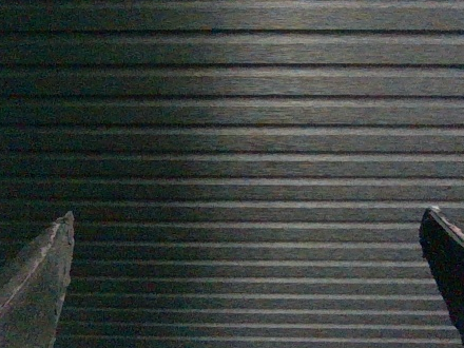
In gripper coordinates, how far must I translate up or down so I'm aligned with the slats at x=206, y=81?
Down by 4.8 cm.
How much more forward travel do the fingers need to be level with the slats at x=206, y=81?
About 19.6 cm.
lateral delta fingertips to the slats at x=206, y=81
Left by 1.0 cm.
